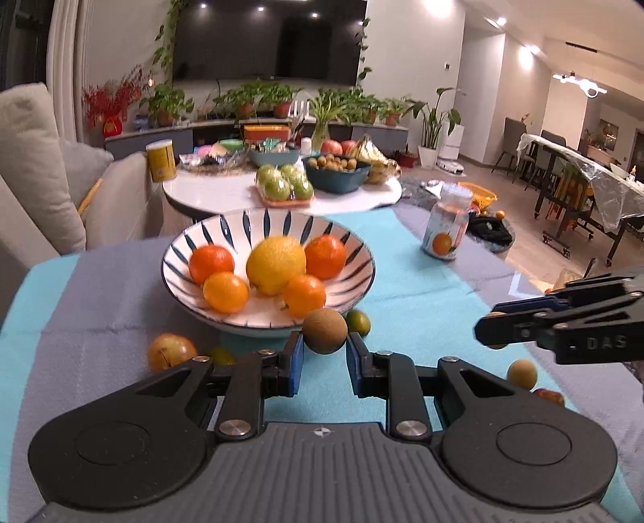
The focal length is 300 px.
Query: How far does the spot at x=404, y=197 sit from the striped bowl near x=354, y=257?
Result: Approximately 0.93 m
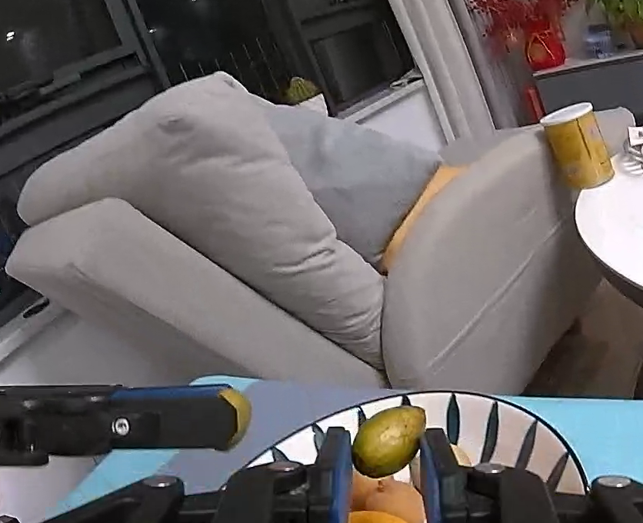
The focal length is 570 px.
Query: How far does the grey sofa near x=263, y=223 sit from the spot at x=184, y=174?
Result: Approximately 0.10 m
